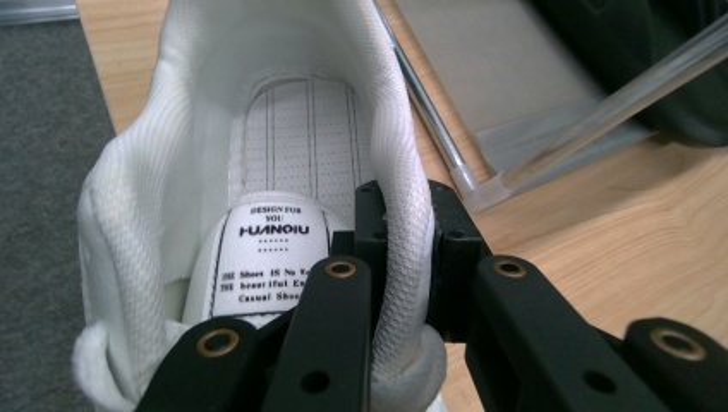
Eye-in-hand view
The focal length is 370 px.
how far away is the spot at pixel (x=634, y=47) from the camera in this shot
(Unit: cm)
It's roughly 26.2 centimetres from the lens.

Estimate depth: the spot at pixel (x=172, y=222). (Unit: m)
0.105 metres or so.

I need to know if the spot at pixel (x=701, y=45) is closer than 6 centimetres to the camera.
No

